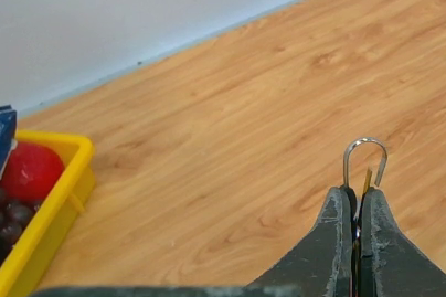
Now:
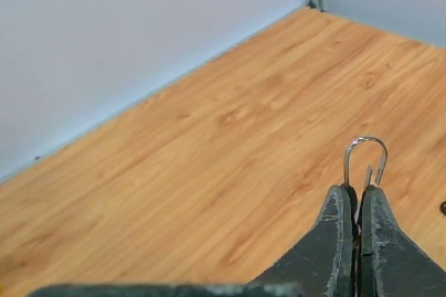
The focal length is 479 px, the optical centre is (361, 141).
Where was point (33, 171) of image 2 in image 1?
[135, 76]
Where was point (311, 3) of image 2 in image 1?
out of view
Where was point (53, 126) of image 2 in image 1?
[158, 35]
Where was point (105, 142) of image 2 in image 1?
[202, 61]
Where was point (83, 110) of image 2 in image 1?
[186, 25]
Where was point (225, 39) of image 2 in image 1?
out of view
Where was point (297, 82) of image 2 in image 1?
[396, 36]
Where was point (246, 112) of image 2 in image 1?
[340, 57]
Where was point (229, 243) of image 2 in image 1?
[303, 190]
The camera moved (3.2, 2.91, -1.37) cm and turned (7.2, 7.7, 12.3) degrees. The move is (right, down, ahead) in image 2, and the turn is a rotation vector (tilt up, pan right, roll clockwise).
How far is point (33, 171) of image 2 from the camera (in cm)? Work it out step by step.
Same point in image 1: (135, 76)
Lens distortion: too large to triangulate
Estimated depth: about 64.5 cm
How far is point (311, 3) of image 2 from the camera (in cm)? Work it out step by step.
Same point in image 1: out of view, so can't triangulate
Estimated depth: about 106.1 cm
